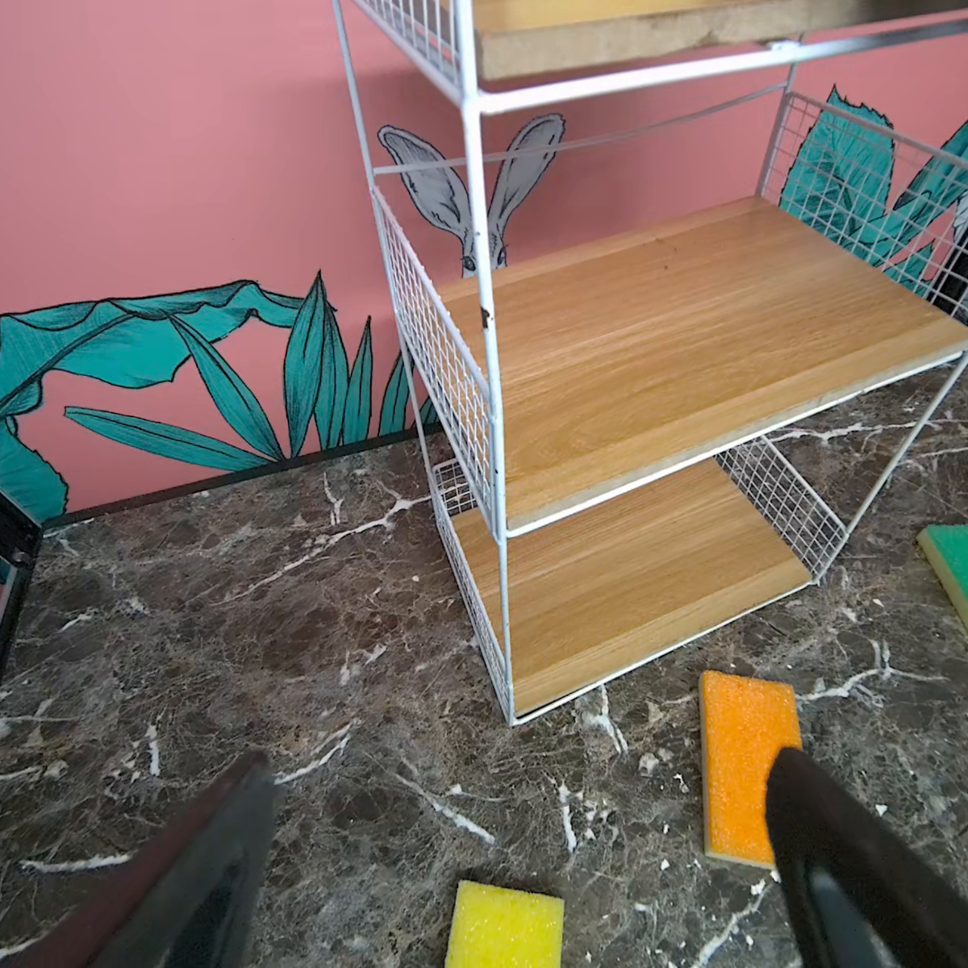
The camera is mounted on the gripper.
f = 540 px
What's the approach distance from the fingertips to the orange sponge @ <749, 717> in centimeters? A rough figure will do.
22 centimetres
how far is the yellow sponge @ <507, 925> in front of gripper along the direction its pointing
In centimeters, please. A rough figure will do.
12 centimetres
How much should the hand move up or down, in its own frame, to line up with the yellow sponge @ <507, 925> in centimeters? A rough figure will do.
Down: 30 centimetres
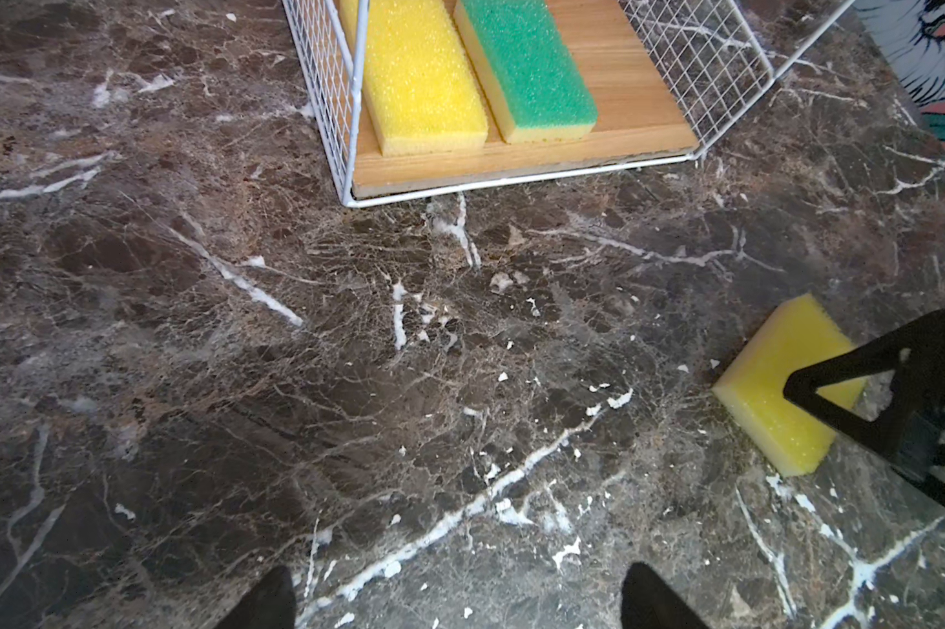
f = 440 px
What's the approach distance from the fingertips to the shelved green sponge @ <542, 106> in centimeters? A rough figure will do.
27 centimetres
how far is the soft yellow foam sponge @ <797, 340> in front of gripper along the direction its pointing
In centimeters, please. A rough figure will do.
21 centimetres
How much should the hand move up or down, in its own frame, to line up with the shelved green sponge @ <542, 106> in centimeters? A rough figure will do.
Up: 9 centimetres
